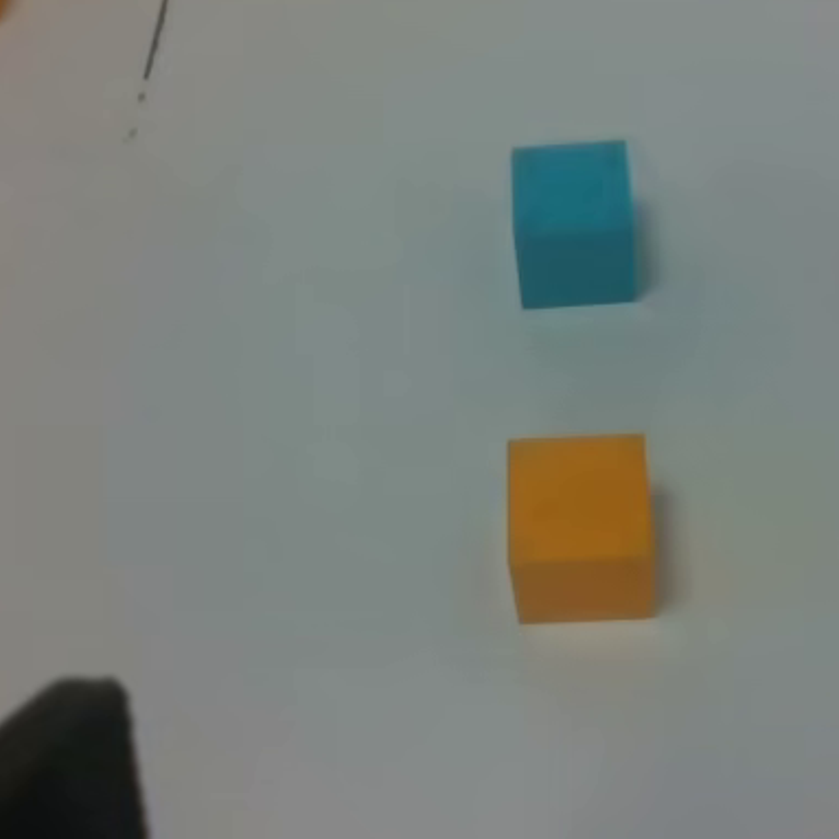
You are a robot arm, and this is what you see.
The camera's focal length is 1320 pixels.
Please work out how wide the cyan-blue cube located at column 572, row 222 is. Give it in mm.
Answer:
About 42 mm.
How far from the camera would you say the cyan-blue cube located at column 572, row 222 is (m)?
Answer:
About 0.433 m.
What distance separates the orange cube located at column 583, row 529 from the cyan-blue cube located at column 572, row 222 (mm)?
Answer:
About 117 mm.
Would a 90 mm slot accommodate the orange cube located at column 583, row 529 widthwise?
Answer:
Yes.
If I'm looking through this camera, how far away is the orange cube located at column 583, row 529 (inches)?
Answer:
About 14.3 in.
